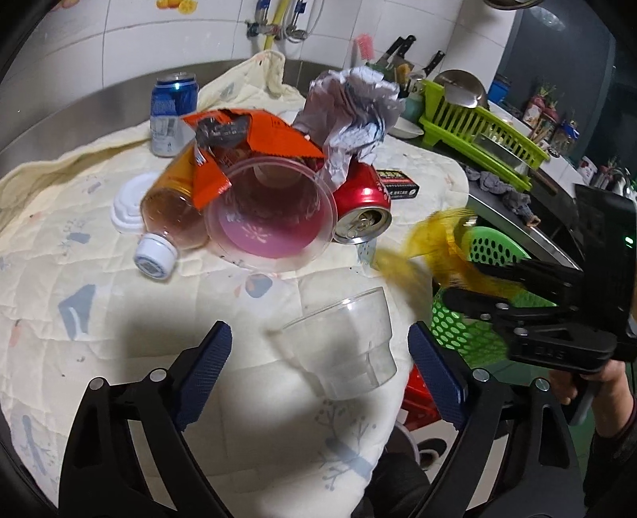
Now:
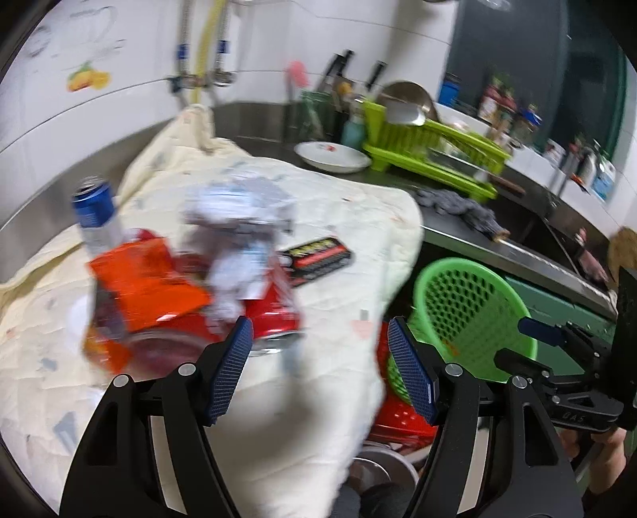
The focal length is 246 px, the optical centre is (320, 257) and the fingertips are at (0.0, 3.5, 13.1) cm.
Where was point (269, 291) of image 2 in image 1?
[367, 175]
